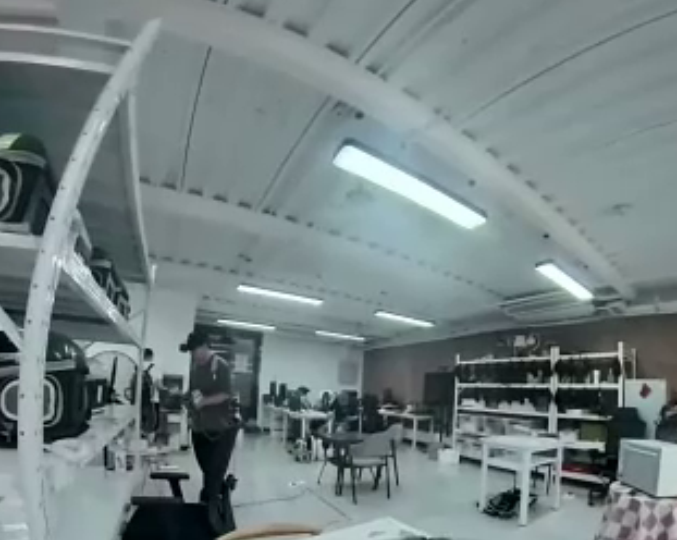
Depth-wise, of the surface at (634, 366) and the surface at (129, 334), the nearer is the surface at (129, 334).
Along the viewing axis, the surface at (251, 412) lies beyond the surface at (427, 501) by 2.75 metres.
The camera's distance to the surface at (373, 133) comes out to 2.27 metres.
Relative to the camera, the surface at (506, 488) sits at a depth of 2.93 metres.
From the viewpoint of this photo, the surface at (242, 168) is 2.81 metres away.
